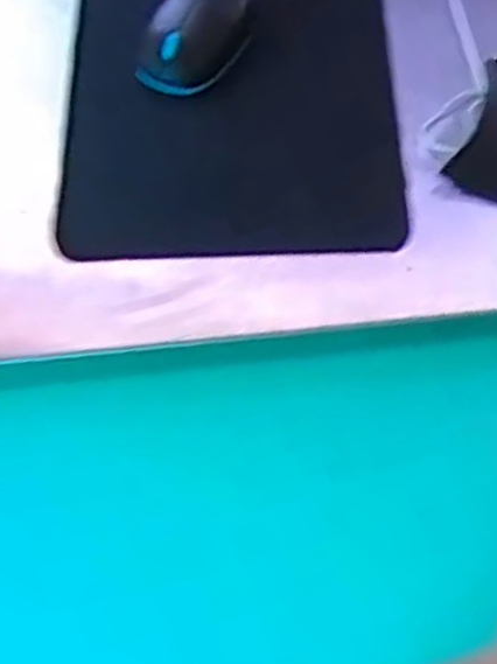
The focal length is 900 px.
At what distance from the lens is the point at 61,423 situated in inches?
20.16

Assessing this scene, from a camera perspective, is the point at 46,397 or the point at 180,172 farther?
the point at 180,172

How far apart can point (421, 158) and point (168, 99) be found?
6.48 inches

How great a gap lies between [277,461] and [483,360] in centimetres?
13.3

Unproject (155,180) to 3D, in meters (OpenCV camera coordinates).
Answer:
(-0.056, -0.092, 0.567)

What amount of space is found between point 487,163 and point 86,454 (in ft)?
0.979

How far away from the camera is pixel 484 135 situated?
0.565 meters

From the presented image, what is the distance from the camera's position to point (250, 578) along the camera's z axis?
0.521 metres

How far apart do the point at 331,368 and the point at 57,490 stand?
0.559ft

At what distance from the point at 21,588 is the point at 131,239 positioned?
0.206 meters

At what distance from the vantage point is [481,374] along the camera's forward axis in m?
0.517

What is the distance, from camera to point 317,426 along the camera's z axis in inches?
20.52

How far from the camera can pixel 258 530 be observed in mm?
522

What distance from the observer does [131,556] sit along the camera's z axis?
1.683 feet

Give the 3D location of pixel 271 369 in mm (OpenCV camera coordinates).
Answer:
(13, 22, 512)

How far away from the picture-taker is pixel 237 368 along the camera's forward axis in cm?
51.2

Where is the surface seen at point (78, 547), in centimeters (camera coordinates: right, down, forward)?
(-9.6, 12.3, 51.0)

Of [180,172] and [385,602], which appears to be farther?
[180,172]

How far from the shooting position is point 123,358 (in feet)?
1.620

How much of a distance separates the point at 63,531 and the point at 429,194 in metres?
0.297
